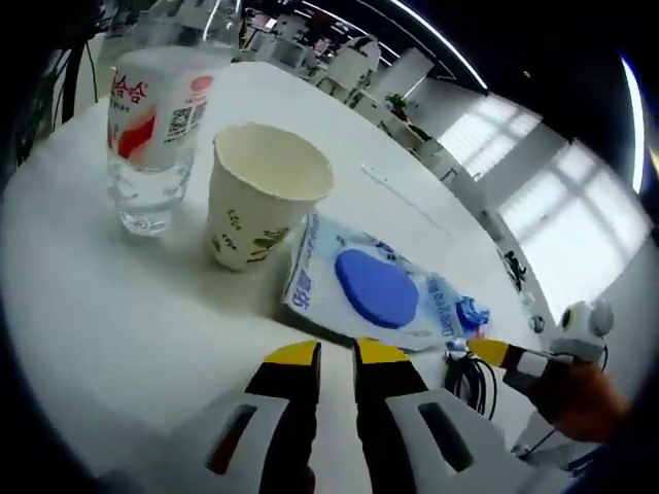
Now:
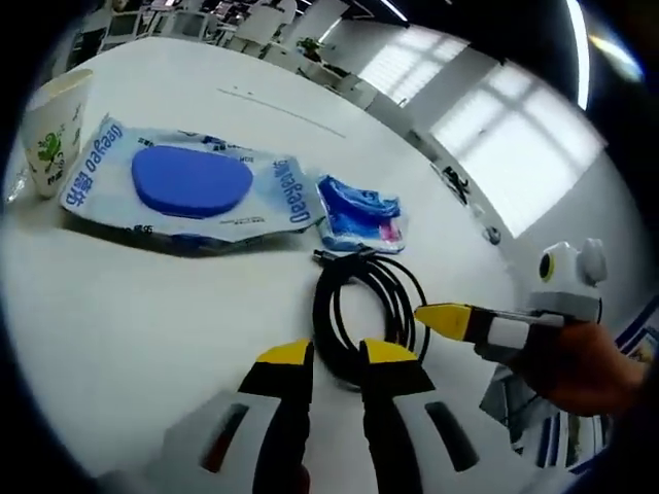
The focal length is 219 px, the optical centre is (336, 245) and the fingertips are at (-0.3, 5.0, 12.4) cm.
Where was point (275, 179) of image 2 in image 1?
[429, 295]
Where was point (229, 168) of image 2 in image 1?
[404, 283]
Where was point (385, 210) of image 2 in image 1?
[481, 320]
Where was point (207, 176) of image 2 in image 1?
[394, 291]
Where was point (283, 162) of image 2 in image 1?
[432, 278]
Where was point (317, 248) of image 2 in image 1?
[445, 349]
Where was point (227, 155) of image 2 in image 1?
[397, 267]
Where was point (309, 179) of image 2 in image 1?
[453, 301]
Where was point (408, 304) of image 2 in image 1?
[485, 390]
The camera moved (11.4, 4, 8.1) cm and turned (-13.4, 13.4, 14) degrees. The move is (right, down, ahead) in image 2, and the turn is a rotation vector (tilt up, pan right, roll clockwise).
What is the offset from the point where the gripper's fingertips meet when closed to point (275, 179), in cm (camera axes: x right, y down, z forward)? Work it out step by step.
Match in image 1: (429, 295)
Lens distortion: too large to triangulate
Depth ~ 19.2 cm
Right of the camera ~ -5.7 cm
Down from the camera ~ -6.2 cm
From the fingertips = (right, down, depth) - fingertips = (-5.7, -6.2, 19.2) - (-0.3, 5.0, 12.4) = (-5.4, -11.2, 6.8) cm
Between the fingers? no
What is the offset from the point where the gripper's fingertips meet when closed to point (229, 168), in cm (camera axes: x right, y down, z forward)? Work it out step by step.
Match in image 1: (404, 283)
Lens distortion: too large to triangulate
Depth ~ 16.5 cm
Right of the camera ~ -9.4 cm
Down from the camera ~ -6.8 cm
From the fingertips = (right, down, depth) - fingertips = (-9.4, -6.8, 16.5) - (-0.3, 5.0, 12.4) = (-9.1, -11.8, 4.1) cm
Between the fingers? no
